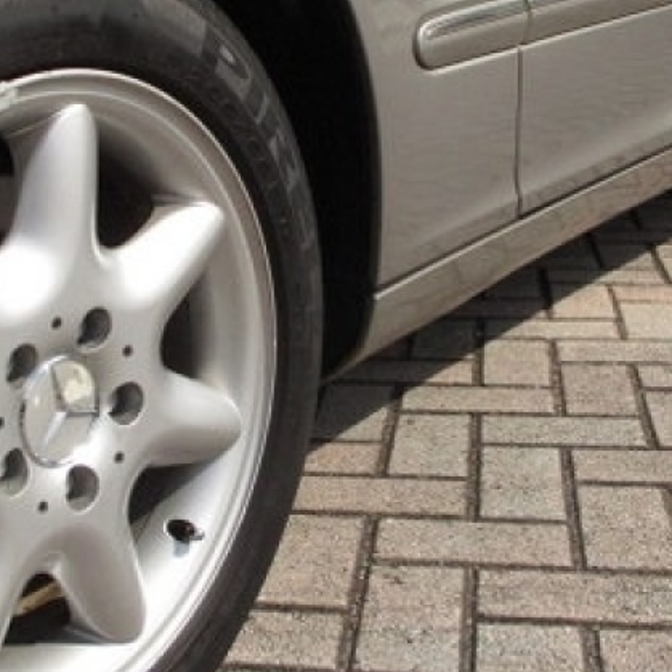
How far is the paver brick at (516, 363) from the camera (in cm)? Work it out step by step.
Edges: (483, 363), (549, 363)
Actual size ~ 12.9 cm
Size in the image = 549 - 483 = 66 px
Focal length ~ 1520 px
Depth = focal length * actual size / size in the image = 1520 * 12.9 / 66 = 297.1 cm
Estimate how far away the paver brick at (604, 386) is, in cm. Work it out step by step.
Edges: (562, 389), (634, 389)
Actual size ~ 13.1 cm
Size in the image = 634 - 562 = 72 px
Depth = focal length * actual size / size in the image = 1520 * 13.1 / 72 = 276.6 cm
